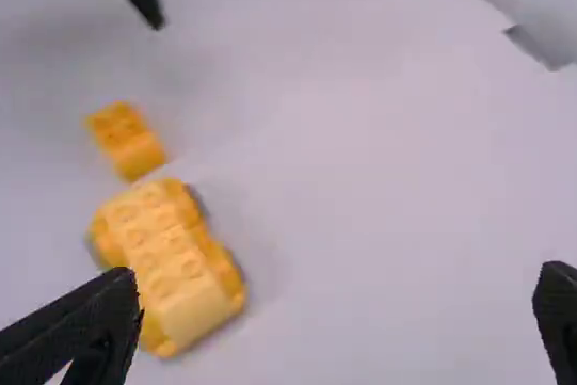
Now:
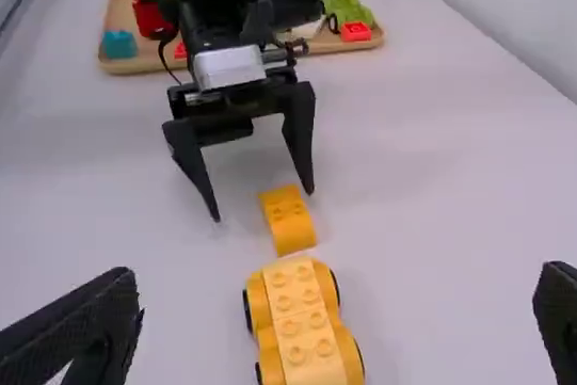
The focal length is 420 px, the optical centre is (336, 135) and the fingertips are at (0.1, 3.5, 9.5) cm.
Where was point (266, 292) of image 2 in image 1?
[111, 233]
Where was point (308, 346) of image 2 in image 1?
[171, 274]
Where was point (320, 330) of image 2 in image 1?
[182, 253]
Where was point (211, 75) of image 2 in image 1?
out of view
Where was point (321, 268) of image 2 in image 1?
[174, 186]
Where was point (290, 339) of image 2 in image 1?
[150, 273]
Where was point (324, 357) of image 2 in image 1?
[193, 279]
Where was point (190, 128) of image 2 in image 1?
out of view
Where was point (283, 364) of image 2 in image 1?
[147, 299]
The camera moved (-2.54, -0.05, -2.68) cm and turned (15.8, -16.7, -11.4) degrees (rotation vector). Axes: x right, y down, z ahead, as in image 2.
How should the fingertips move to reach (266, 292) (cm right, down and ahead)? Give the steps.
In image 1: (111, 233)
Lens distortion: small
Without the rotation = (111, 233) rotated by (-15.8, 16.7, 11.4) degrees = (213, 312)
Parallax in x = 213 - 266 = -53 px
Pixels from centre = 213 - 336 = -123 px
Depth = (focal length * move right - pixels from centre * move ahead) / parallax = (420 * (-2.54) - (-123) * (-2.68)) / (-53) = (-1066.8 - 329.64) / (-53) = -1396.44 / (-53) = 26.3 cm
Right of the camera = (x - centre x) * depth / focal length = (266 - 336) * 26.3 / 420 = -4.4 cm
Down from the camera = (y - centre y) * depth / focal length = (292 - 135) * 26.3 / 420 = 9.8 cm
Offset = (right, down, depth) - fingertips = (-4.4, 9.8, 26.3) - (0.1, 3.5, 9.5) = (-4.5, 6.3, 16.8) cm
If I closed now, would that point be between the fingertips? no
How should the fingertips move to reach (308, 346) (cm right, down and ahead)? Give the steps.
In image 1: (171, 274)
Lens distortion: small
Without the rotation = (171, 274) rotated by (-15.8, 16.7, 11.4) degrees = (253, 374)
Parallax in x = 253 - 308 = -55 px
Pixels from centre = 253 - 336 = -83 px
Depth = (focal length * move right - pixels from centre * move ahead) / parallax = (420 * (-2.54) - (-83) * (-2.68)) / (-55) = (-1066.8 - 222.44) / (-55) = -1289.24 / (-55) = 23.4 cm
Right of the camera = (x - centre x) * depth / focal length = (308 - 336) * 23.4 / 420 = -1.6 cm
Down from the camera = (y - centre y) * depth / focal length = (346 - 135) * 23.4 / 420 = 11.8 cm
Offset = (right, down, depth) - fingertips = (-1.6, 11.8, 23.4) - (0.1, 3.5, 9.5) = (-1.7, 8.3, 13.9) cm
If I closed now, would that point be between the fingertips? no
